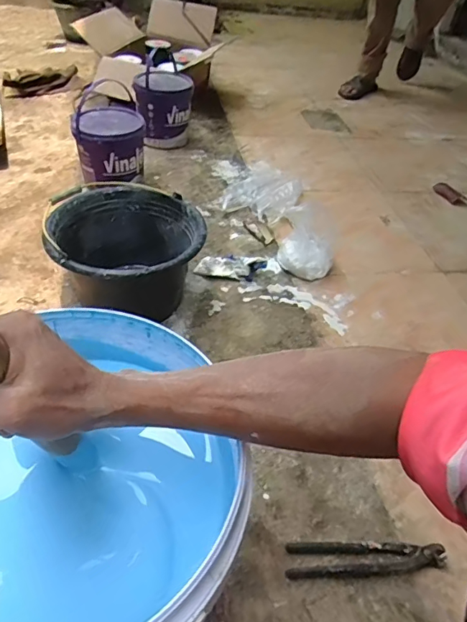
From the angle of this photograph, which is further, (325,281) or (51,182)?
(51,182)

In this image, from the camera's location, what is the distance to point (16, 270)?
107.5 centimetres

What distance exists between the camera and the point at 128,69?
1744 millimetres

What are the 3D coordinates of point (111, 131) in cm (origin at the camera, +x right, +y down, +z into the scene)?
(-30.9, -45.4, 121.4)

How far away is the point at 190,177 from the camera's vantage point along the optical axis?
57.09 inches

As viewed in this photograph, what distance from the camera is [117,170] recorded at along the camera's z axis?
4.110 ft

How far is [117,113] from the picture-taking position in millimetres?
1272

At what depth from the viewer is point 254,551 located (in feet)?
2.214

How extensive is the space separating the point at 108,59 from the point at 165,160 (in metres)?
0.547

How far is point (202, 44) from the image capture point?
1920mm

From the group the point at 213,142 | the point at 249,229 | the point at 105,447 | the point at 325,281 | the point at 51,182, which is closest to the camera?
the point at 105,447

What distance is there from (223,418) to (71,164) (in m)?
1.326

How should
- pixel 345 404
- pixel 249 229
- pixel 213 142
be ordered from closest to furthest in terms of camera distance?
1. pixel 345 404
2. pixel 249 229
3. pixel 213 142

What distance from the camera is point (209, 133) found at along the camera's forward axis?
1.710m

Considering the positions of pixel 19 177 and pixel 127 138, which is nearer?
pixel 127 138

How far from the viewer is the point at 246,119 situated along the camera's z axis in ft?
5.808

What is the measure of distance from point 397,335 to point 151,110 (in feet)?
3.279

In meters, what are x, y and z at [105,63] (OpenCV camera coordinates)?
(-0.462, -0.897, 1.735)

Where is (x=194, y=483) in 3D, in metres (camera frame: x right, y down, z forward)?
(-0.037, 0.162, 0.450)

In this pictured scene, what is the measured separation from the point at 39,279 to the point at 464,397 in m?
0.973

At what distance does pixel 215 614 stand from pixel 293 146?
1482 millimetres

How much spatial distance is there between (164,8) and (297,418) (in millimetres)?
2047
